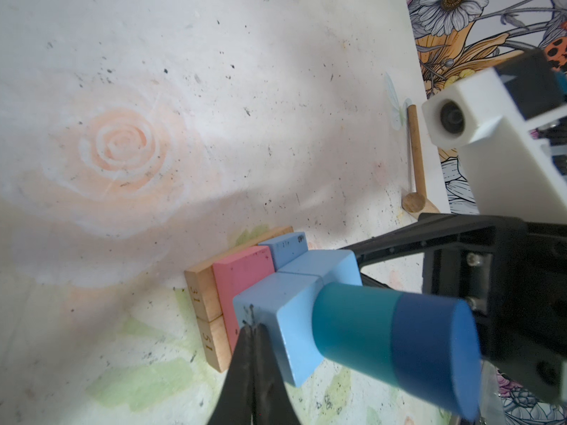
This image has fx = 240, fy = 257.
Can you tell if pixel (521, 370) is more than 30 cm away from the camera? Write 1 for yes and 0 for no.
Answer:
0
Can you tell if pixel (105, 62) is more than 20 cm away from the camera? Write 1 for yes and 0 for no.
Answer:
0
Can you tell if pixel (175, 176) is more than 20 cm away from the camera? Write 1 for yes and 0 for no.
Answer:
0
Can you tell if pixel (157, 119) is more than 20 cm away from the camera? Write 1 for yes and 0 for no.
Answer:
0
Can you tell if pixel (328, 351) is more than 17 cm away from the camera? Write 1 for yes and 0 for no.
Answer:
0
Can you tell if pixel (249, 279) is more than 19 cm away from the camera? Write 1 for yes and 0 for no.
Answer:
0
